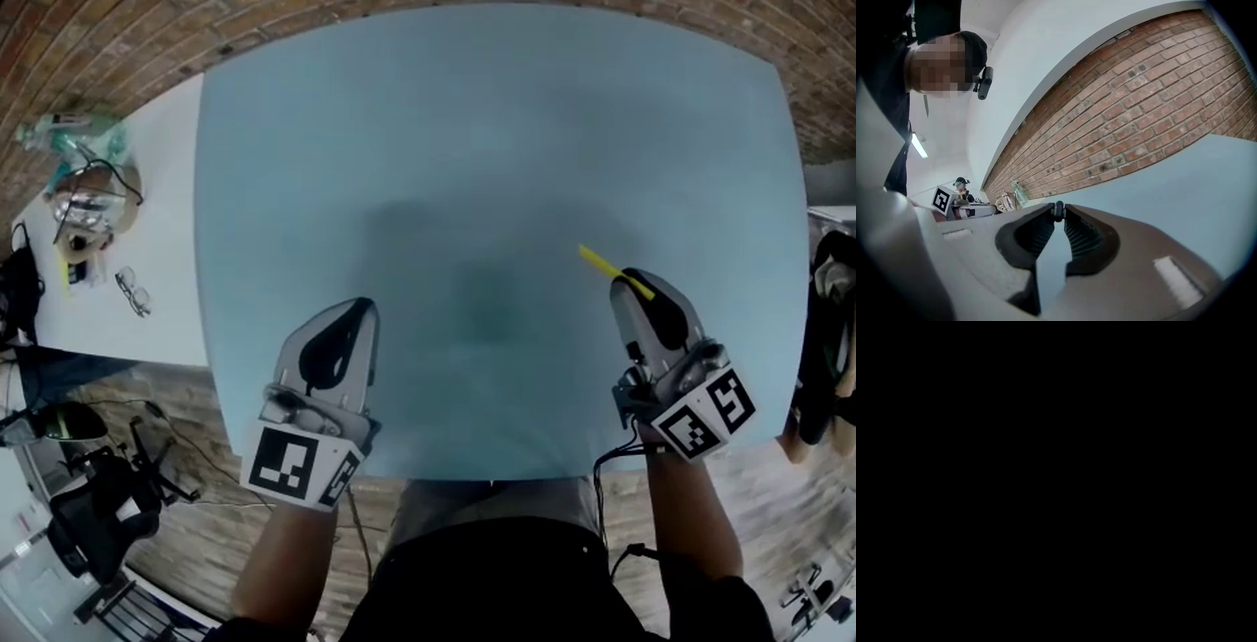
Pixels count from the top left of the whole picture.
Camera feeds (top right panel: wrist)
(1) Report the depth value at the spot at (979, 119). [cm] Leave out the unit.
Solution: 110.6
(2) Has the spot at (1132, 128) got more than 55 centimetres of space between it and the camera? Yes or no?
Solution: no
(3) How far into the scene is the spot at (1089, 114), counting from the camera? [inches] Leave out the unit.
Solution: 19.0
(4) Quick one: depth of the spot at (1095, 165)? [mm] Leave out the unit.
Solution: 535
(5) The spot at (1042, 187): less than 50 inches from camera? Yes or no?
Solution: yes
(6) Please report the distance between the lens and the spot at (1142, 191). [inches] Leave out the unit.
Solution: 11.0
